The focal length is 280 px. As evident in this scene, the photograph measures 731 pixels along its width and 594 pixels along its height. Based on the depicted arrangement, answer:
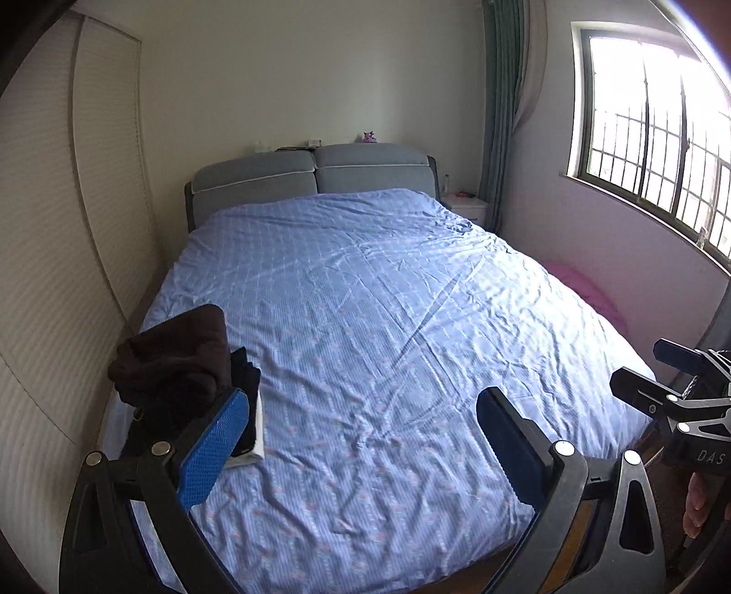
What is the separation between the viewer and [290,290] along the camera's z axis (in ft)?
3.09

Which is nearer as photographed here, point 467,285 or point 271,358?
point 271,358

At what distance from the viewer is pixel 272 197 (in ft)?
5.65

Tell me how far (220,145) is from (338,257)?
1.55 metres

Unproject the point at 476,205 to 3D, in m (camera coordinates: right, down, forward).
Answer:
(1.047, -0.942, 2.262)

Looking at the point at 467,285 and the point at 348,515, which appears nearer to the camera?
the point at 348,515

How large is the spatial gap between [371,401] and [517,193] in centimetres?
227.0

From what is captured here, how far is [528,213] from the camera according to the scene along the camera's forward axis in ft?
6.41

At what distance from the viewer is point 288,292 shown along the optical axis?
93.6 cm

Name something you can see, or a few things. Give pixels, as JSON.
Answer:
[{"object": "folded brown corduroy pants", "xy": [176, 352]}]

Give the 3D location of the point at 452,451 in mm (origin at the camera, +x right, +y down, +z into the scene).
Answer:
(185, 286, 497)

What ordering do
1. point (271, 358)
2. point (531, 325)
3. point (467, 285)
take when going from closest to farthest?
point (271, 358) → point (531, 325) → point (467, 285)

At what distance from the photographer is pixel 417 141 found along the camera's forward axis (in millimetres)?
2095

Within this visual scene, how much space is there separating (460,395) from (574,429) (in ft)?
1.05

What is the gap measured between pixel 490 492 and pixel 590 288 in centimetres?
172.6

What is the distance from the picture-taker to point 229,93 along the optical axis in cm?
148.4

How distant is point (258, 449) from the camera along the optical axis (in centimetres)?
47.5

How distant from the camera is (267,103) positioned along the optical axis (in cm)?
162.7
